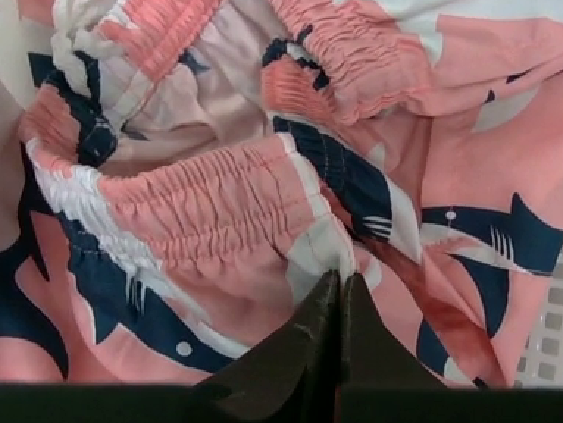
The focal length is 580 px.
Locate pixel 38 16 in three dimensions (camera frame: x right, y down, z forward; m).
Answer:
(-0.086, -0.070, 0.220)

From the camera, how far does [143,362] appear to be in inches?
6.81

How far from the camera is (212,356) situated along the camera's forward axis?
0.167 meters

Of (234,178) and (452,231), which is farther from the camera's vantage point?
(452,231)

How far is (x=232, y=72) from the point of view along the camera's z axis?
0.667 feet

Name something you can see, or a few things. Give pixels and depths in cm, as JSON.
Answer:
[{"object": "shorts", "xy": [206, 200], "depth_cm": 15.3}]

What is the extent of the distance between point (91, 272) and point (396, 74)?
0.361 feet

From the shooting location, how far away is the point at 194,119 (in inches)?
7.94

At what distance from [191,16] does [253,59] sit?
0.079 ft

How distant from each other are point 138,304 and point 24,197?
54mm

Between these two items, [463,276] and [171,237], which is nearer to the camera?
[171,237]

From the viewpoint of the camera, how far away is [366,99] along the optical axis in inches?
7.38

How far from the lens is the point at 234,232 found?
15.4 centimetres

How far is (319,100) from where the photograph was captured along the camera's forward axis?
0.637ft

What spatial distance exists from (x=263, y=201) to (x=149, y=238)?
0.032 m

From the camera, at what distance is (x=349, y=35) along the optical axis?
0.183 meters

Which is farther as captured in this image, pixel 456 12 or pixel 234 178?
pixel 456 12

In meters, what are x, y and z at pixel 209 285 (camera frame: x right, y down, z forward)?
(-0.019, 0.020, 0.159)
